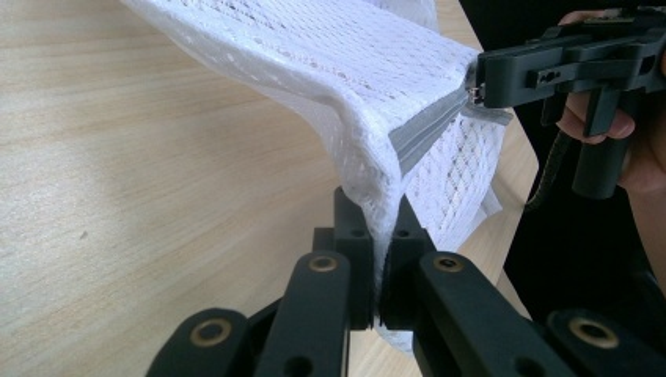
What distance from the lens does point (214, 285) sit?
115mm

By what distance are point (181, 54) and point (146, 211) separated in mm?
67

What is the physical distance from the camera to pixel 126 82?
117mm

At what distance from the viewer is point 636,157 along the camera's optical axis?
0.223 m

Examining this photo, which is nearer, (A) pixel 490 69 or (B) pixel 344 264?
(B) pixel 344 264

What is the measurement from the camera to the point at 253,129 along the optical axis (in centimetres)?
14.7

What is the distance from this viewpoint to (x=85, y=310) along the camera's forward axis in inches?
3.57

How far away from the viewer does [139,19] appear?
0.419 ft

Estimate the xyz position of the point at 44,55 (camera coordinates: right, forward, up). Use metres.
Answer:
(-0.088, 0.104, 0.041)

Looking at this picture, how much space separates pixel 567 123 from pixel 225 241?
22.1 cm

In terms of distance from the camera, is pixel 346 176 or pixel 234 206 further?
pixel 234 206

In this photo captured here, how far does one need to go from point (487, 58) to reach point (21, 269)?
187 mm

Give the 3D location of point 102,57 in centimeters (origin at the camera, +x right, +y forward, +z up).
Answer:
(-7.8, 11.5, 4.4)

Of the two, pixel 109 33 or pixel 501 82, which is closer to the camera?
pixel 109 33

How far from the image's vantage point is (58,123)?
0.328 ft

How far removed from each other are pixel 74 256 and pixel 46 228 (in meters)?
0.010

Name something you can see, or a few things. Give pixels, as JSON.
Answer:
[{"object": "zip", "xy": [428, 131]}]

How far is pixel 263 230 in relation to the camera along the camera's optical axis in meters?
0.135
